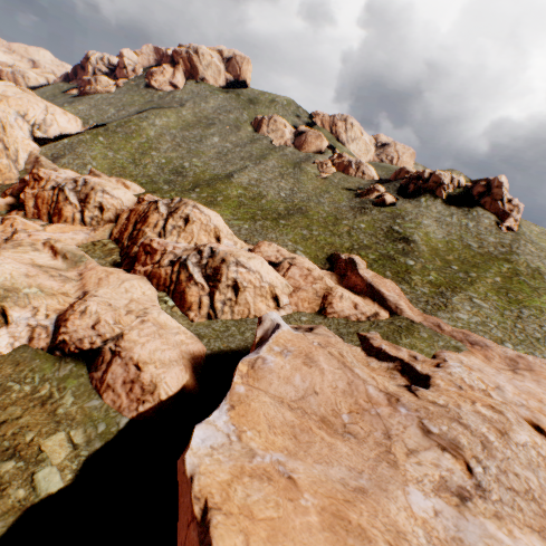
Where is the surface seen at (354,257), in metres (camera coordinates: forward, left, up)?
(53.83, -12.34, 2.30)

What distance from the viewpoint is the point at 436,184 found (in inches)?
2880

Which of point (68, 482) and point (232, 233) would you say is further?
point (232, 233)

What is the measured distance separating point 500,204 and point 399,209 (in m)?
19.5

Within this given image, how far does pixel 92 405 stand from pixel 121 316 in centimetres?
820

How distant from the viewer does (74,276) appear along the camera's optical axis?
40668 millimetres

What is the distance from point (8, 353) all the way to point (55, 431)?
34.0ft

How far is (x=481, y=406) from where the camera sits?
72.1 ft

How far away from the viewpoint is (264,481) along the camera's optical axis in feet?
46.5

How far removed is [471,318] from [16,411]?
1743 inches

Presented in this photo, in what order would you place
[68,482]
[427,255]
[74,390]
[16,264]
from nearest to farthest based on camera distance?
[68,482] → [74,390] → [16,264] → [427,255]

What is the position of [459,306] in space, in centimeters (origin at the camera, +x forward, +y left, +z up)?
(4322, -2284, -413)

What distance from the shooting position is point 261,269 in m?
41.4

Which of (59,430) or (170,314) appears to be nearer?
(59,430)

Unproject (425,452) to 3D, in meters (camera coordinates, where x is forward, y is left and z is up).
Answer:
(18.21, -8.01, -9.41)

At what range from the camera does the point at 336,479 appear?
50.3 feet

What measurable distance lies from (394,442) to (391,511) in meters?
5.06

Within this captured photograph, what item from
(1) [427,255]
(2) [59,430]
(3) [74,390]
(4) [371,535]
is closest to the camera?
(4) [371,535]

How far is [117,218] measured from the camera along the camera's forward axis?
55078mm

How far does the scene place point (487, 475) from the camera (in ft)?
56.7

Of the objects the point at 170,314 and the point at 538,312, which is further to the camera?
the point at 538,312

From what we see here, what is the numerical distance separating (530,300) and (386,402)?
119ft

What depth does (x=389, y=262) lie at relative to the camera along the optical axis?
53.4 metres
